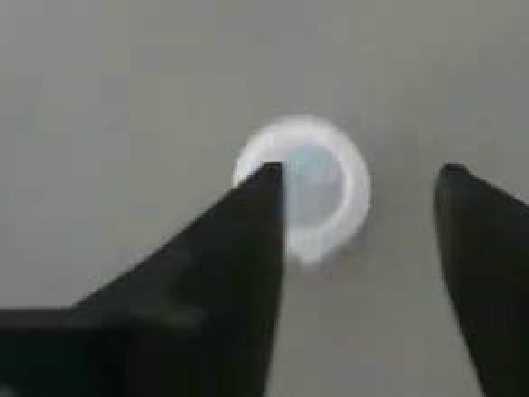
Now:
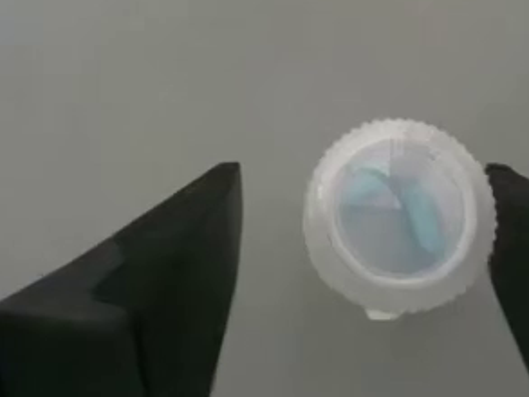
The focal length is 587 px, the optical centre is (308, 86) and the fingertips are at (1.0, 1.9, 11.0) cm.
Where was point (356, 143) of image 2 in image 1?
[267, 136]
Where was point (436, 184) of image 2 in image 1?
[321, 156]
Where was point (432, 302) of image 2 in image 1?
[336, 241]
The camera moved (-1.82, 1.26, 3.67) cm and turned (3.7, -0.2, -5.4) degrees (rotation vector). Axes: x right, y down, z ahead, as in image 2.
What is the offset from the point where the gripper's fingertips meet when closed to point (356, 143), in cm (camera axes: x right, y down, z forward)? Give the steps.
Match in image 1: (267, 136)
Lens distortion: small
With the camera's turn undone = (267, 136) rotated by (-3.7, 0.2, 5.4) degrees = (262, 170)
Shift in x = 262 − 356 = -94 px
Pixels from centre = 262 − 308 = -46 px
Depth = (focal length × move right − pixels from centre × move ahead) / shift = (587 × (-1.82) − (-46) × 3.67) / (-94) = (-1068.34 − (-168.82)) / (-94) = -899.52 / (-94) = 9.6 cm
Right of the camera = (x − centre x) × depth / focal length = (356 − 308) × 9.6 / 587 = 0.8 cm
Down from the camera = (y − centre y) × depth / focal length = (143 − 86) × 9.6 / 587 = 0.9 cm
Offset = (right, down, depth) − fingertips = (0.8, 0.9, 9.6) − (1.0, 1.9, 11.0) = (-0.2, -1.0, -1.4) cm
Between the fingers? maybe
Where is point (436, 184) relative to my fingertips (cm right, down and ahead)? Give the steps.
Match in image 1: (321, 156)
Lens distortion: small
With the camera's turn undone = (321, 156) rotated by (-3.7, 0.2, 5.4) degrees = (315, 196)
Shift in x = 315 − 436 = -121 px
Pixels from centre = 315 − 308 = 7 px
Depth = (focal length × move right − pixels from centre × move ahead) / shift = (587 × (-1.82) − 7 × 3.67) / (-121) = (-1068.34 − 25.69) / (-121) = -1094.03 / (-121) = 9.0 cm
Right of the camera = (x − centre x) × depth / focal length = (436 − 308) × 9.0 / 587 = 2.0 cm
Down from the camera = (y − centre y) × depth / focal length = (184 − 86) × 9.0 / 587 = 1.5 cm
Offset = (right, down, depth) − fingertips = (2.0, 1.5, 9.0) − (1.0, 1.9, 11.0) = (1.0, -0.4, -2.0) cm
Between the fingers? yes
